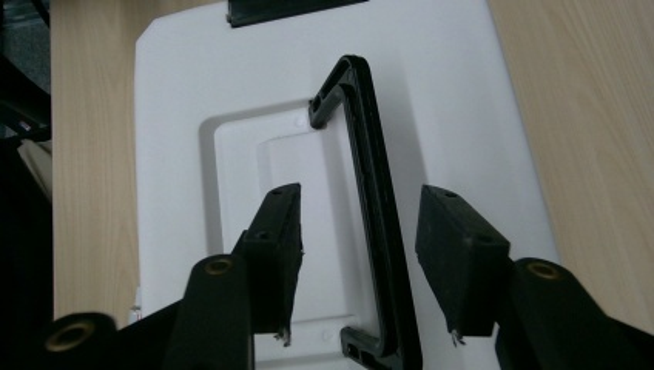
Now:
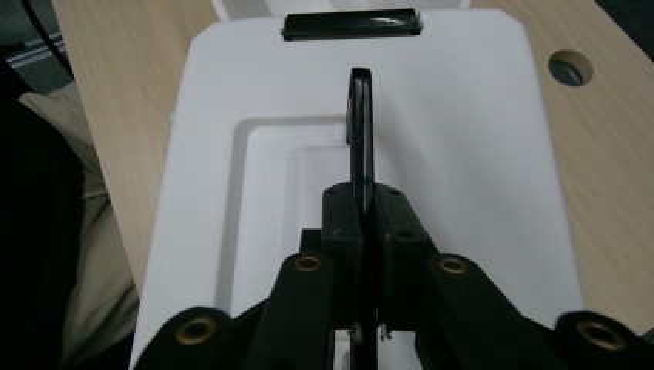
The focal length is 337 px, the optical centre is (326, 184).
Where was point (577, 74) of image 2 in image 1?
out of view
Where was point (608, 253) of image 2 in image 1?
out of view
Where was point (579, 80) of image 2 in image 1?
out of view
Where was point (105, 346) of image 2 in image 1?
out of view
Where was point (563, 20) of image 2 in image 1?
out of view
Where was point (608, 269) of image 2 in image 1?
out of view
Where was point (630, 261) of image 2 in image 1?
out of view
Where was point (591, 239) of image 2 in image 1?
out of view
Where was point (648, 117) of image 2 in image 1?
out of view
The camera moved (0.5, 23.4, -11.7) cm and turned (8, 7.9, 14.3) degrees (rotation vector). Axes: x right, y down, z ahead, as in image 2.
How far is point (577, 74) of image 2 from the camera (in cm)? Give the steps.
Match in image 1: out of view, so can't triangulate
Depth ≈ 38.8 cm
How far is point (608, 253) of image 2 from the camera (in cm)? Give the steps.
Match in image 1: out of view, so can't triangulate
Depth ≈ 31.8 cm
